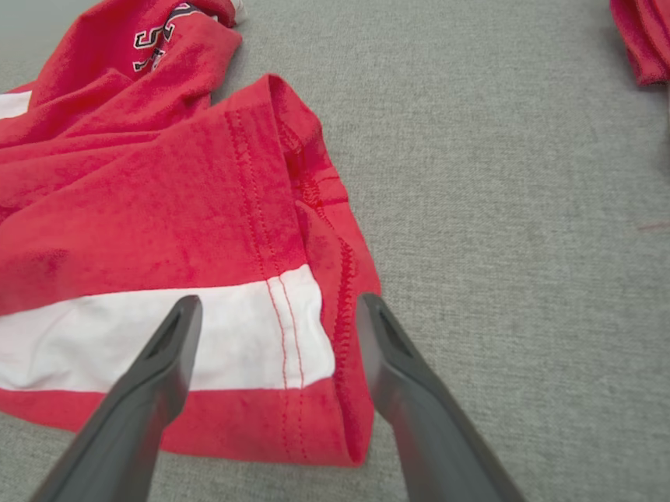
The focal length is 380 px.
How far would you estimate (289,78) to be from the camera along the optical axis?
0.222 metres

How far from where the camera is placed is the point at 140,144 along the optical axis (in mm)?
150

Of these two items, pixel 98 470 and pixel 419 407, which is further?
pixel 419 407

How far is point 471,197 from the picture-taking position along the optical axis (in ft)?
0.526

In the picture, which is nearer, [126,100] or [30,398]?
[30,398]

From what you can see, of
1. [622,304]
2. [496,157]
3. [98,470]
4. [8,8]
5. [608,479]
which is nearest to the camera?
[98,470]

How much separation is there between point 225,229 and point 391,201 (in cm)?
6.8

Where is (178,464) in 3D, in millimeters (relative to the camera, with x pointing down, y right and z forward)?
(68, -49, 112)

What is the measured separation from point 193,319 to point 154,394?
0.088ft

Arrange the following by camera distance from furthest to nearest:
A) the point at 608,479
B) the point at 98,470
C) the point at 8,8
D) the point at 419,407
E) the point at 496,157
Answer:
1. the point at 8,8
2. the point at 496,157
3. the point at 608,479
4. the point at 419,407
5. the point at 98,470

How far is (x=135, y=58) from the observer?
21.4 centimetres

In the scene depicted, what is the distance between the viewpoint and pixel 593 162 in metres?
0.167

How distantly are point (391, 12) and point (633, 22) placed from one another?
124 mm

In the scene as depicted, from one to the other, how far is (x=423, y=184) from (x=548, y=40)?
119 mm

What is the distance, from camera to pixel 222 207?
0.139 metres

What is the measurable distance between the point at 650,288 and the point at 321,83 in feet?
0.553

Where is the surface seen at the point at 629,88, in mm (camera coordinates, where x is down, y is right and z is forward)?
(-72, 129, 189)

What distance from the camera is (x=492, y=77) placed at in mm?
201

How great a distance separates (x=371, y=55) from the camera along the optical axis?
22.2 centimetres

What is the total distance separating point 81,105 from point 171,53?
2.17 inches

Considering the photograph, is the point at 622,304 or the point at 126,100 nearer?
the point at 622,304

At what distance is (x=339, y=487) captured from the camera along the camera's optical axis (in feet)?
0.338

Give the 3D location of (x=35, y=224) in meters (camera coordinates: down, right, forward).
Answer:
(-0.011, -0.115, 0.130)
